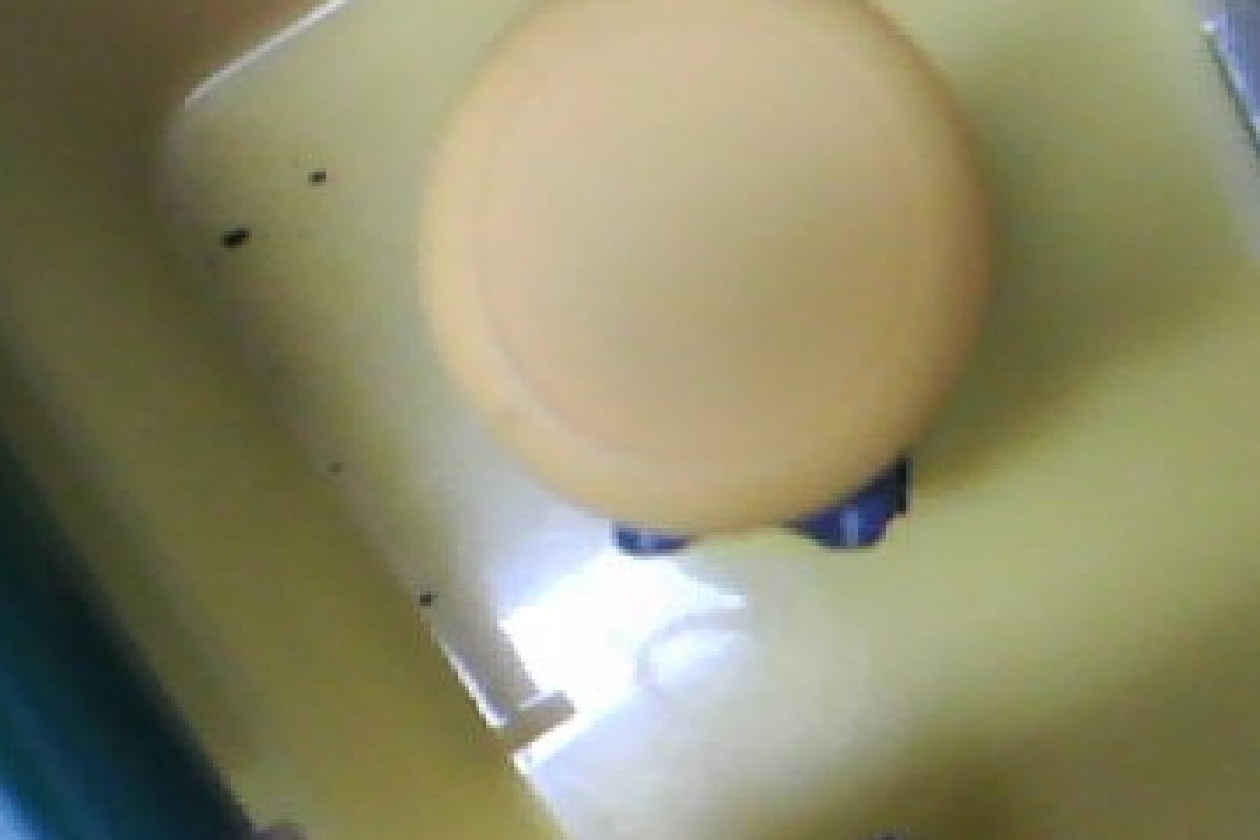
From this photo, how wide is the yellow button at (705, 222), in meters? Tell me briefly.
The real-world width of the yellow button at (705, 222) is close to 0.038 m.
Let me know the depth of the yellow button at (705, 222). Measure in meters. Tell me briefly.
The yellow button at (705, 222) appears at a camera distance of 0.113 m.
